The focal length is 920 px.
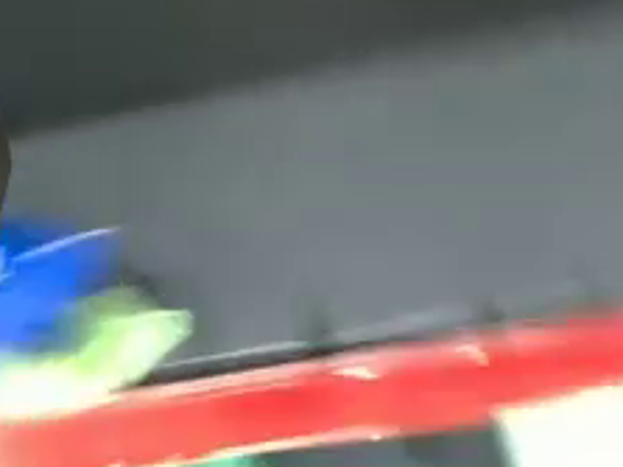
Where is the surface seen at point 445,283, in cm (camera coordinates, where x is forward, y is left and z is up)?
(36.7, -5.3, -2.0)

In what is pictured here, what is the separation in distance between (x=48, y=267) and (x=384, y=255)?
144 mm

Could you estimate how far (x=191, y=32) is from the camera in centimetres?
45.6

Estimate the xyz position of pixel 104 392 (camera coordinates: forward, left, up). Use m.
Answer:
(0.362, 0.082, -0.062)

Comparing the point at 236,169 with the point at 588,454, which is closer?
the point at 236,169

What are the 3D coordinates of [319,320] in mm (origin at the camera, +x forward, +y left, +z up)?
(369, -3, -34)

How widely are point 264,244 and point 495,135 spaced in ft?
0.36

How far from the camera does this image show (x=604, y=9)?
420 millimetres

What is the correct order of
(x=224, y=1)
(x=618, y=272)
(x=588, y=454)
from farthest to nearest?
1. (x=588, y=454)
2. (x=224, y=1)
3. (x=618, y=272)

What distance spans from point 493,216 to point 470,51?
0.289 feet

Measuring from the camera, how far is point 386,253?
0.38 metres

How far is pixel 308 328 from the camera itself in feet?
1.21

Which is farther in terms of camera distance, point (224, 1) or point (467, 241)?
point (224, 1)

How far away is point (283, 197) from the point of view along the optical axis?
1.314 feet

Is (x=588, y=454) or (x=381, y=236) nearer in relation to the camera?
(x=381, y=236)

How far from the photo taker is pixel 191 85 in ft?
1.44

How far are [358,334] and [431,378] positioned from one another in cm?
3.3

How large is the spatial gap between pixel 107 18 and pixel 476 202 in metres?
0.22

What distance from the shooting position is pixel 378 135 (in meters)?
0.41

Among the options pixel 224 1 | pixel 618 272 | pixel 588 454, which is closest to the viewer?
pixel 618 272

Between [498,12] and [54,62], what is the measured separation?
223 mm

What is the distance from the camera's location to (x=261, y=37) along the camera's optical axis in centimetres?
44.6

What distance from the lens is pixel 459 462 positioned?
736mm
